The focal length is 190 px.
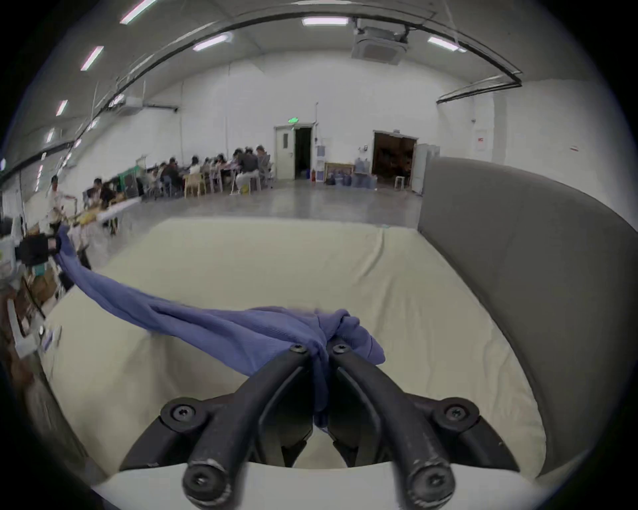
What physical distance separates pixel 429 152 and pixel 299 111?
4601 mm

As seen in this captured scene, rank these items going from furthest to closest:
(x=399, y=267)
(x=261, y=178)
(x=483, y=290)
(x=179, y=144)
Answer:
(x=179, y=144) → (x=261, y=178) → (x=399, y=267) → (x=483, y=290)

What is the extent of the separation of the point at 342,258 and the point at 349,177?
564.7 centimetres

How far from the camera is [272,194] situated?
4.542 meters

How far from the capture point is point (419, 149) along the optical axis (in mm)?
5183

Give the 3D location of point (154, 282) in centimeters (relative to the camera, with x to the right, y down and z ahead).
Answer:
(-67.3, 11.4, 57.5)

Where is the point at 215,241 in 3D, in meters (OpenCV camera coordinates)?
(-0.561, -0.075, 0.927)

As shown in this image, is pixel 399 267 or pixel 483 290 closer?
pixel 483 290

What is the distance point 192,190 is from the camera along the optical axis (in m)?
4.584

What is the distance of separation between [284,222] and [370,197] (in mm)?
4139

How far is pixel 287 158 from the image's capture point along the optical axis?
246.10 inches

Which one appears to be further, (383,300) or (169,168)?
(169,168)

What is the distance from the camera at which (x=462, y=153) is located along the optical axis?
528.9cm

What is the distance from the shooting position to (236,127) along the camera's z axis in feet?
18.632

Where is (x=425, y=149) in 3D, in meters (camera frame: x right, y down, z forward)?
(3.443, -3.416, 4.845)

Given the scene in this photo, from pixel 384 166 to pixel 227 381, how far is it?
302.97 inches

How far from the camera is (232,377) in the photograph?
1.080 feet

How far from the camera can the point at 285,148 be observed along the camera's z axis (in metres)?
6.069

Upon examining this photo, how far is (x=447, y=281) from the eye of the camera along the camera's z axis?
2.173 ft

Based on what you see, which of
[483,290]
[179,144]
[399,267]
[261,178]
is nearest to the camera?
[483,290]

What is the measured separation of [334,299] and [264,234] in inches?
24.15

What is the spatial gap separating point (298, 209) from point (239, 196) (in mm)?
1923
